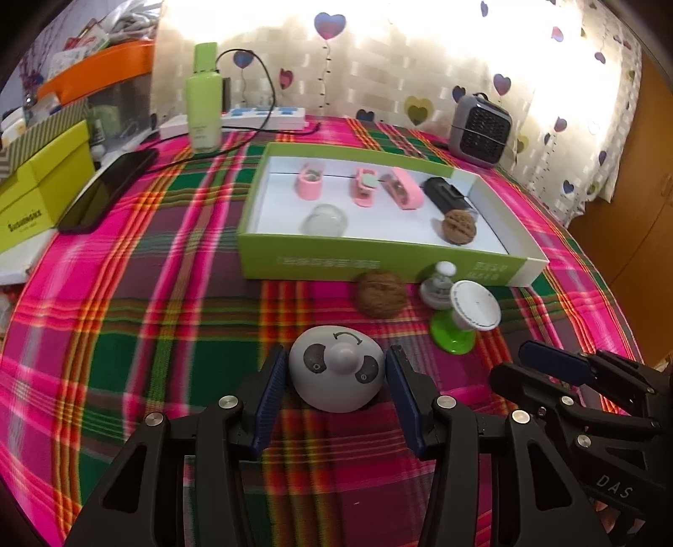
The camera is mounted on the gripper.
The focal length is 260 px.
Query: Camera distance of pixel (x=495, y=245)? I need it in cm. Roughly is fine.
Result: About 22 cm from the camera.
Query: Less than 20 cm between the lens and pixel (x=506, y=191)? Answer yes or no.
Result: No
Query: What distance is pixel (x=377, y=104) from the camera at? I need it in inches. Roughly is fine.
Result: I'd estimate 18 in.
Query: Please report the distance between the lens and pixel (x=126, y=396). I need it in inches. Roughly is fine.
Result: 4 in, roughly.
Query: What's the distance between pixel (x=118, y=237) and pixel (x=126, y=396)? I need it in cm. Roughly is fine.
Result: My estimate is 15 cm.
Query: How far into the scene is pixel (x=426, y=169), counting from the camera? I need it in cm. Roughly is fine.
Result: It's about 25 cm away.
